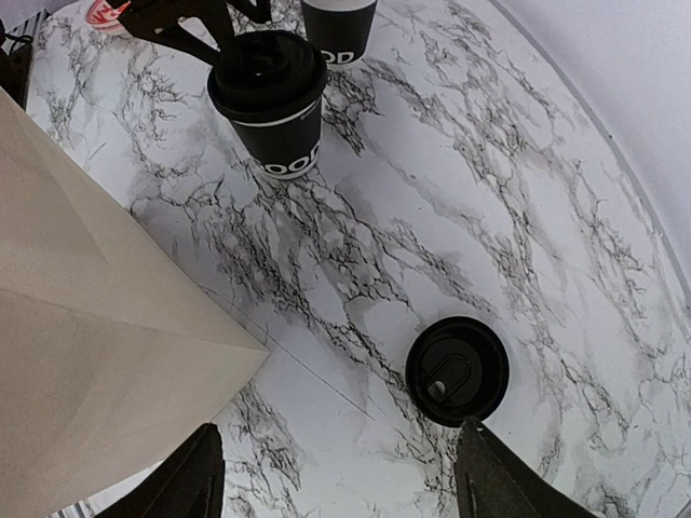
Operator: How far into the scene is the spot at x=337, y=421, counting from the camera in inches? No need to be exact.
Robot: 11 in
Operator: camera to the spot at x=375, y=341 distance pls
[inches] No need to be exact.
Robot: 12 in
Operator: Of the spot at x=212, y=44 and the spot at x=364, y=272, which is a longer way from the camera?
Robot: The spot at x=212, y=44
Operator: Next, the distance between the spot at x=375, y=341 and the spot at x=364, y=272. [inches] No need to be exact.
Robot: 2 in
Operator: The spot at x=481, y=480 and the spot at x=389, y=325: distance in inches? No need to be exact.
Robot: 9 in
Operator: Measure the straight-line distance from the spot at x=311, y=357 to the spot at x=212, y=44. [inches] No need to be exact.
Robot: 15 in
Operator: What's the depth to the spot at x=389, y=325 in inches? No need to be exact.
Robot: 12 in
